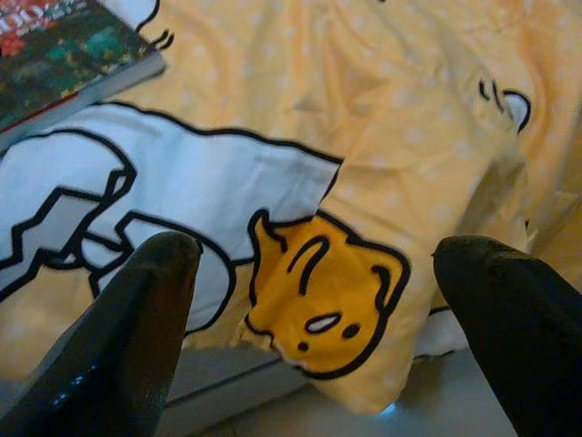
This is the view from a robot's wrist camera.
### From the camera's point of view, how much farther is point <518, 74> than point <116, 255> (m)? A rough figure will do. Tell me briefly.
It's 0.10 meters farther away.

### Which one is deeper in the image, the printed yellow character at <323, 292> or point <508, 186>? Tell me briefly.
Point <508, 186> is farther.

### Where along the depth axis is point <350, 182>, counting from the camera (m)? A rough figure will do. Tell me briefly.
I'd estimate 0.25 meters.

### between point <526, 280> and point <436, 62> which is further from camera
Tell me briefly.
My answer is point <436, 62>.

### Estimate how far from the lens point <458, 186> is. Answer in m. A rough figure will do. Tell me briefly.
About 0.23 meters.

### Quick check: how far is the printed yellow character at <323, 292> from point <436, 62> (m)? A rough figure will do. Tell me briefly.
Just about 0.19 meters.

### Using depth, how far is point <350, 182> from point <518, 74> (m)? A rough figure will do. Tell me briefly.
About 0.22 meters apart.

